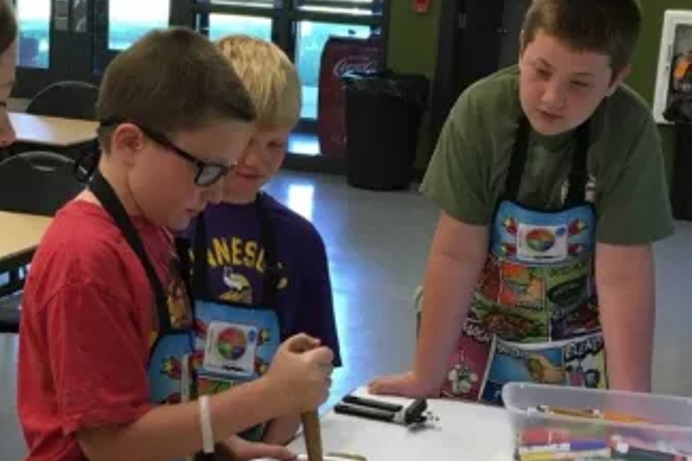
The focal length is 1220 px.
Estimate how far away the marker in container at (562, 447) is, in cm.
167.8
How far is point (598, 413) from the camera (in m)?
1.72
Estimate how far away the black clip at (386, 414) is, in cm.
189.6
